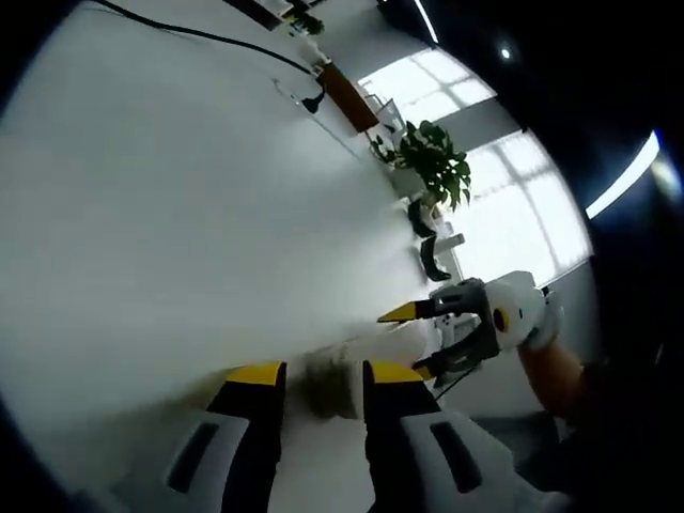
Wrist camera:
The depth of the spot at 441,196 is 0.877m.
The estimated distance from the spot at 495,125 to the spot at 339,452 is 3.449m.
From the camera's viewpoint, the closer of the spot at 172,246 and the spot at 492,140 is the spot at 172,246.
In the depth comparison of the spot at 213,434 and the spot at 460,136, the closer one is the spot at 213,434.
